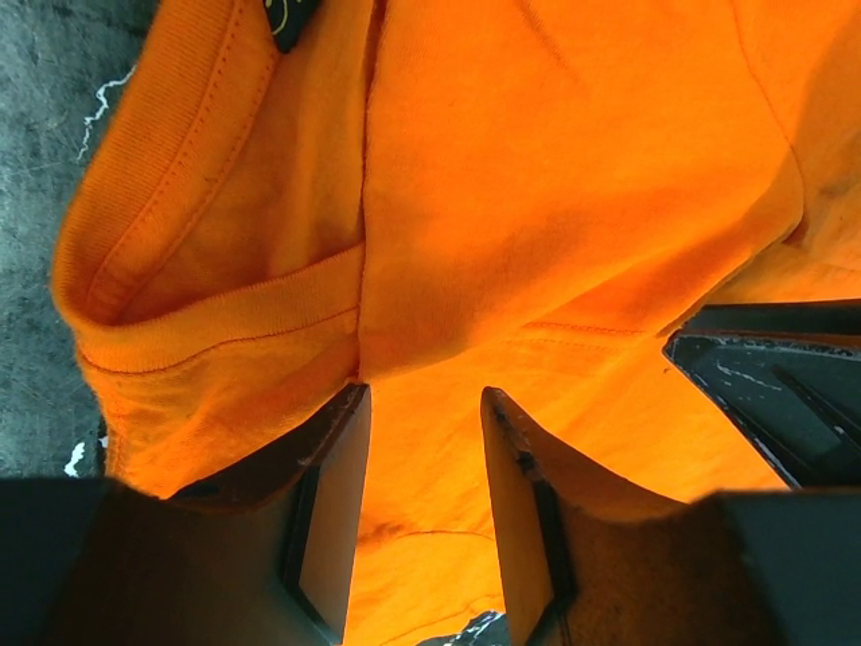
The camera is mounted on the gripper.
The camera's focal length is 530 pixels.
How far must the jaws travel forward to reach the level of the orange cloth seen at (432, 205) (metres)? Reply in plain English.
Approx. 0.031 meters.
